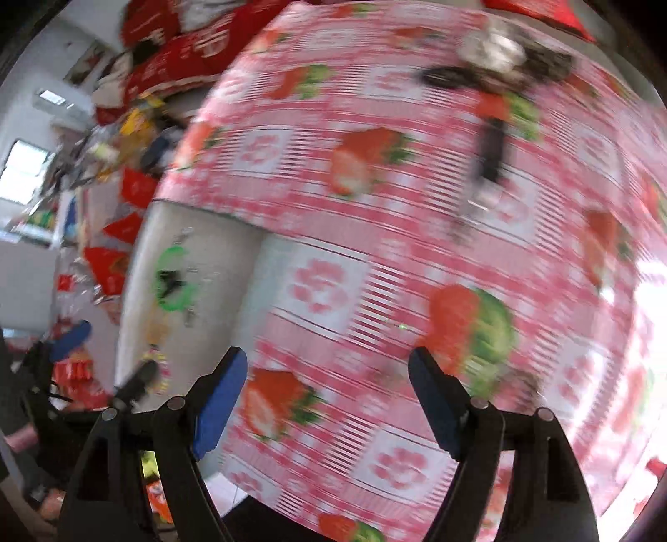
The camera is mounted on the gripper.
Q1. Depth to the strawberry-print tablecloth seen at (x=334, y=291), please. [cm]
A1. Approximately 21.2 cm.

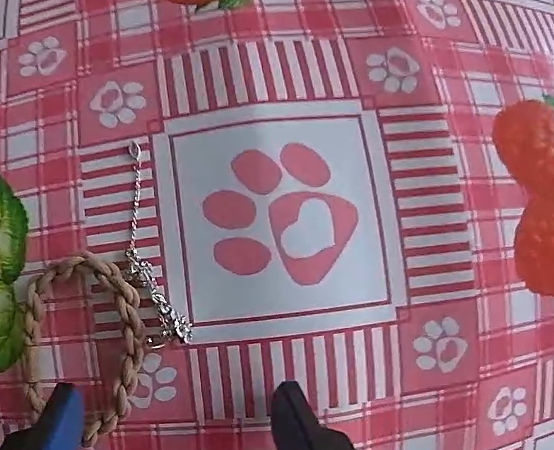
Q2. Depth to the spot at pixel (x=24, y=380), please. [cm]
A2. Approximately 12.3 cm.

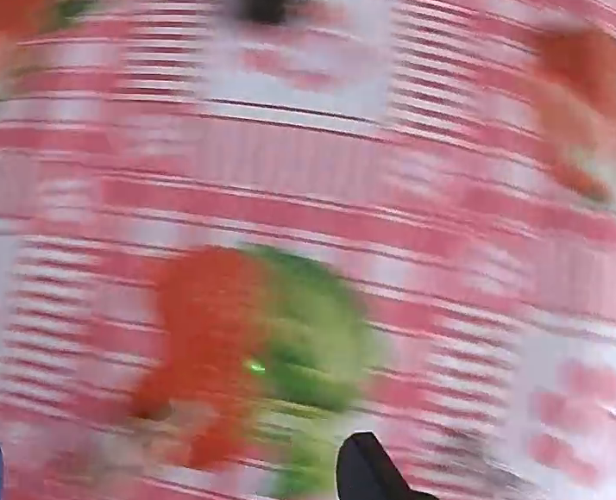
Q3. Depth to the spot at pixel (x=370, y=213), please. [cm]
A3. Approximately 18.5 cm.

